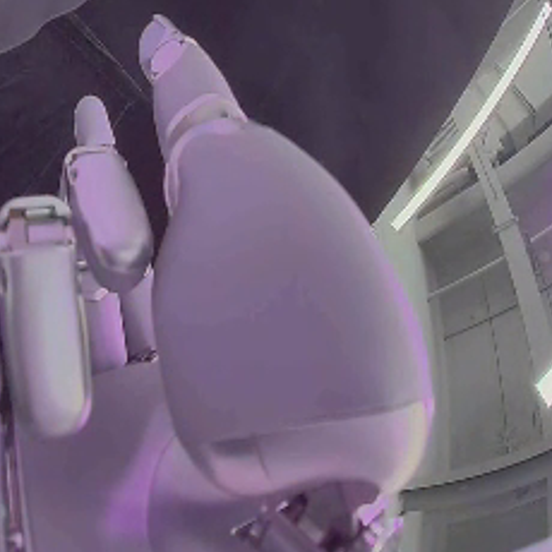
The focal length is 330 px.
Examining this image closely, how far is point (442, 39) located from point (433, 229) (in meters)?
2.152

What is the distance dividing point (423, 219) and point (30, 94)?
126.46 inches

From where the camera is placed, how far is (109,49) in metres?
0.688

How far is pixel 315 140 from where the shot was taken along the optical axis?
112.9cm

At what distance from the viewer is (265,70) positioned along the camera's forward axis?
0.950 metres

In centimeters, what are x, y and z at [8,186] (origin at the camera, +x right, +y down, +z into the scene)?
(-57.3, -12.9, 52.6)

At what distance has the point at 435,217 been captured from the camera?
9.736ft

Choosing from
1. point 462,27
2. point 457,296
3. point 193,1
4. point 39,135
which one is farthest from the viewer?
point 457,296

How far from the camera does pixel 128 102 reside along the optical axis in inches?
29.71

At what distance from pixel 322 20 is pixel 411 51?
1.214ft

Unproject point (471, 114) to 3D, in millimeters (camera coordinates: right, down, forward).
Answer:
(1840, -1014, 2600)

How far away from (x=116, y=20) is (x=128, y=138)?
28.4cm

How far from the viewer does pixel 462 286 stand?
275.1 centimetres

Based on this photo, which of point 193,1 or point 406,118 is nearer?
point 193,1

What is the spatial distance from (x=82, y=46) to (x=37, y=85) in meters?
0.160

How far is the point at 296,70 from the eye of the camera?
97.7cm

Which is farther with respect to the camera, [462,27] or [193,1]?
[462,27]

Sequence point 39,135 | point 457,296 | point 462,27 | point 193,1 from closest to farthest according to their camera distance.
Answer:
point 39,135
point 193,1
point 462,27
point 457,296

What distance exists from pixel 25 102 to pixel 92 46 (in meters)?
0.234

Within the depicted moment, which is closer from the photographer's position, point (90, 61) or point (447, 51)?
point (90, 61)

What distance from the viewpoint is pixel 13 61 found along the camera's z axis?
484 millimetres

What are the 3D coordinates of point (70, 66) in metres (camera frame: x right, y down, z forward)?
(-0.500, -0.407, 0.610)

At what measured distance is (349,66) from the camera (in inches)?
39.64
